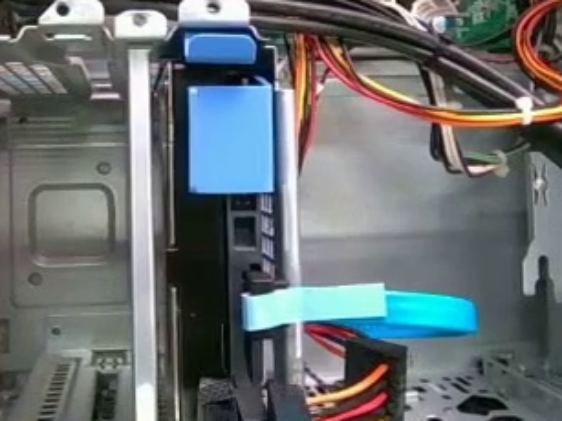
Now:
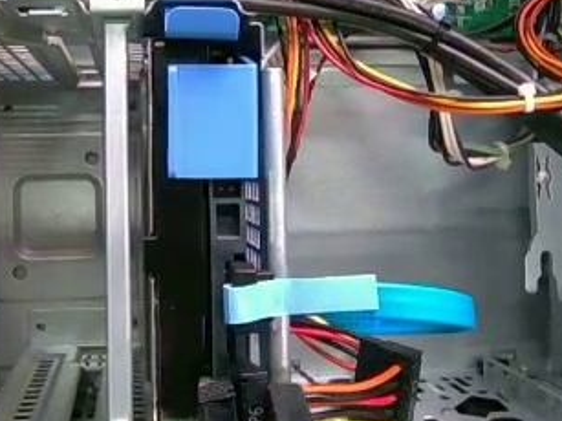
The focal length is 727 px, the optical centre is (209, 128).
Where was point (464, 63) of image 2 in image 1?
[463, 76]
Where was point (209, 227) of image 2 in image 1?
[227, 239]
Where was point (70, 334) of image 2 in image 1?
[85, 338]
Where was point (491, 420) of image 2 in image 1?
[492, 418]
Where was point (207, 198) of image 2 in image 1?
[225, 211]
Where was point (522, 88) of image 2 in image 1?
[520, 102]
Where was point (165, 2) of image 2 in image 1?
[185, 28]
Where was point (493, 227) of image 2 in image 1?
[492, 231]
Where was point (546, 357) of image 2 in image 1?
[543, 357]
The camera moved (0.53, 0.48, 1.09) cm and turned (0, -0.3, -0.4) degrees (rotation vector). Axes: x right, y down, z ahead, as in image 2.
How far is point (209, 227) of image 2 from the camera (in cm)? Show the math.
In image 1: (227, 239)
Lens distortion: small
With the camera's turn undone = (227, 239) rotated by (0, 0.3, 0.4) degrees = (230, 239)
Disparity in x = 230 − 209 = 21 px
Pixels from centre = 230 − 209 = 21 px
Depth = (focal length × move right − pixels from centre × move ahead) ÷ disparity = (727 × 0.53 − 21 × 1.09) ÷ 21 = (385.31 − 22.89) ÷ 21 = 362.42 ÷ 21 = 17.3 cm
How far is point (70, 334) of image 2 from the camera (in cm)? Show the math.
In image 1: (85, 338)
Lens distortion: small
With the camera's turn undone = (85, 338) rotated by (0, 0.3, 0.4) degrees = (87, 337)
Disparity in x = 87 − 70 = 17 px
Pixels from centre = 87 − 209 = -122 px
Depth = (focal length × move right − pixels from centre × move ahead) ÷ disparity = (727 × 0.53 − (-122) × 1.09) ÷ 17 = (385.31 − (-132.98)) ÷ 17 = 518.29 ÷ 17 = 30.5 cm
